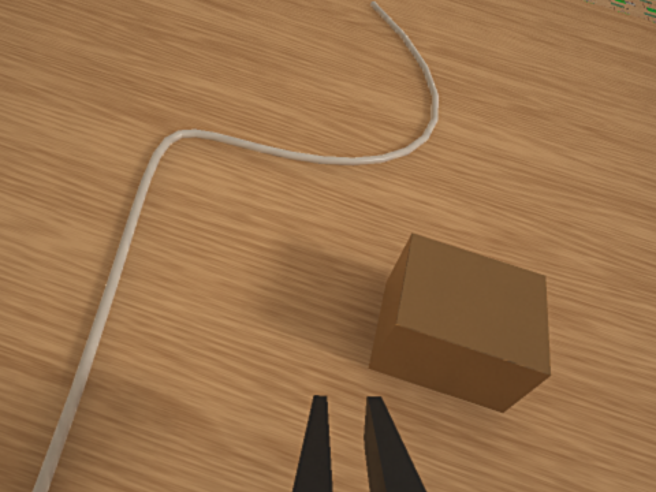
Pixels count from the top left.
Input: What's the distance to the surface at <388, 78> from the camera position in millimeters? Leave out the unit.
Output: 307
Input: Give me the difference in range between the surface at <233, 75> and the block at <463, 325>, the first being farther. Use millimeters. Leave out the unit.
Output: 116
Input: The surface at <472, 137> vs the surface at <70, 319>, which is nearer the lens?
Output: surface at <70, 319>
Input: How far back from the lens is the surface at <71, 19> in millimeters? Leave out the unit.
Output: 279
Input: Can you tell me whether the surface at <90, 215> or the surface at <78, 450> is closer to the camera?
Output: surface at <78, 450>
